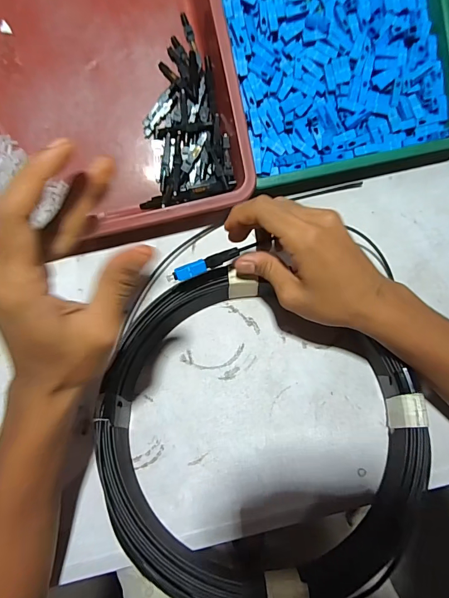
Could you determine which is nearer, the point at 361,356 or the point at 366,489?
the point at 366,489

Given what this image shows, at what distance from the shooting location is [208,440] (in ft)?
1.059

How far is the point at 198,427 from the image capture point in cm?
32.7

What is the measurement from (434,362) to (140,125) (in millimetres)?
356

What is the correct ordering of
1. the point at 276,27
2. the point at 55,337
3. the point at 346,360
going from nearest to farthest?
the point at 55,337, the point at 346,360, the point at 276,27

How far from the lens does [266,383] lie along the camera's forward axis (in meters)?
0.340

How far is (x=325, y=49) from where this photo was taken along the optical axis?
39.4 centimetres

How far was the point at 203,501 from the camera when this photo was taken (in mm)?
304

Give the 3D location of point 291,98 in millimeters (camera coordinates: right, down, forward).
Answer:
(69, -207, 395)

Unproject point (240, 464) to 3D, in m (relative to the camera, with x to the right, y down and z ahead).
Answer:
(0.014, 0.141, 0.314)

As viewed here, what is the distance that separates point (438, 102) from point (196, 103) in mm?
251

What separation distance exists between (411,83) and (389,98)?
0.082 ft

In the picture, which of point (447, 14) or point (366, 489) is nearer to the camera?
point (366, 489)

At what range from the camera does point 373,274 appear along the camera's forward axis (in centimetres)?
27.9

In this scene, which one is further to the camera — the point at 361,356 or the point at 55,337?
the point at 361,356

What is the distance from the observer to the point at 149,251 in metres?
0.208

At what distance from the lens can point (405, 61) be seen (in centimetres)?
38.8

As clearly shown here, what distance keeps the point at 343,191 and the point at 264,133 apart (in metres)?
0.103

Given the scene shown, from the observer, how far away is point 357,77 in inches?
15.30

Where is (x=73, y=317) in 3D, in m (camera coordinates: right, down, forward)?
(-0.084, 0.010, 0.211)

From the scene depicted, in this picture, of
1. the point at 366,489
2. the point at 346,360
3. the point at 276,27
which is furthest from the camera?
the point at 276,27

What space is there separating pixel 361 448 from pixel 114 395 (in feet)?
0.696

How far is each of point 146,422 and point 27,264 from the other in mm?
192
